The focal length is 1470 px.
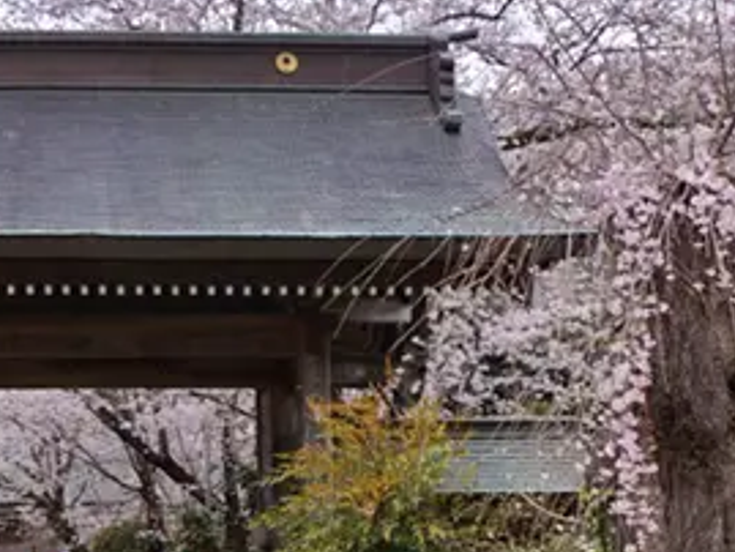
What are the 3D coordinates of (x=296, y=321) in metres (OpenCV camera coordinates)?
(-0.56, 0.35, 11.44)

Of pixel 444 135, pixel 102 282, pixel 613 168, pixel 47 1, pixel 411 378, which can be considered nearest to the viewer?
pixel 613 168

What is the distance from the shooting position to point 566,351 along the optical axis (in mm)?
9354

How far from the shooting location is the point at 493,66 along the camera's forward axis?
63.7 ft

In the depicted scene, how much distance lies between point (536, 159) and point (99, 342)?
548cm

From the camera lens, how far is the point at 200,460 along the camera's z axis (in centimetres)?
1909

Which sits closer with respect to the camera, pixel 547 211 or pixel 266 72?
pixel 547 211

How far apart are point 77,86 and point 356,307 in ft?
11.9

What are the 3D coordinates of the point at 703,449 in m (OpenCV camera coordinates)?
(1.41, 0.73, 6.38)

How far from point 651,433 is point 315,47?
7564 mm

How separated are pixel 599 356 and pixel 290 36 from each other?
7137 mm

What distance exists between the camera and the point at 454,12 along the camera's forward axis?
19433 millimetres

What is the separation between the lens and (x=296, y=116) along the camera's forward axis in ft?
43.1

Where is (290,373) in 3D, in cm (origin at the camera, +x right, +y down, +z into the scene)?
(-63, 80, 1215)

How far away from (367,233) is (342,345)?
8.35ft

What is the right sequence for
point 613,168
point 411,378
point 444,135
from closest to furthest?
1. point 613,168
2. point 444,135
3. point 411,378

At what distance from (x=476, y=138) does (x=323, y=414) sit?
5.15m

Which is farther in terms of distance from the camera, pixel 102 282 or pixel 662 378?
pixel 102 282

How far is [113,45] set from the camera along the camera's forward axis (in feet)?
43.6

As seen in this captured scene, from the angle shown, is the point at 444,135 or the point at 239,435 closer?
the point at 444,135

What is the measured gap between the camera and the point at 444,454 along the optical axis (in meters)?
8.15

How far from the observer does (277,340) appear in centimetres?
1146

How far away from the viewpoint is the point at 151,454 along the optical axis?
1823 cm
